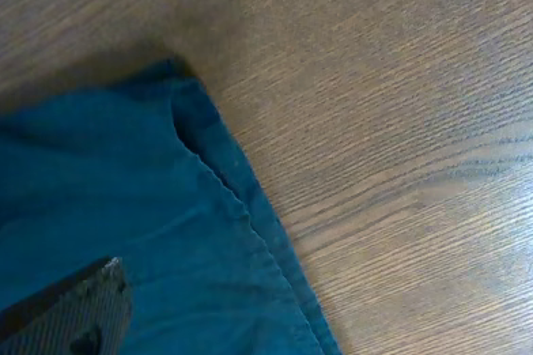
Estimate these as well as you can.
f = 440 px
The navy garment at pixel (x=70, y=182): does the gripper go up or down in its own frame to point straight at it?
down
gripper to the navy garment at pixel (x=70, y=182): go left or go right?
left
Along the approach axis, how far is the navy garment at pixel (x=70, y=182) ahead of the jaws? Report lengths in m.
0.15
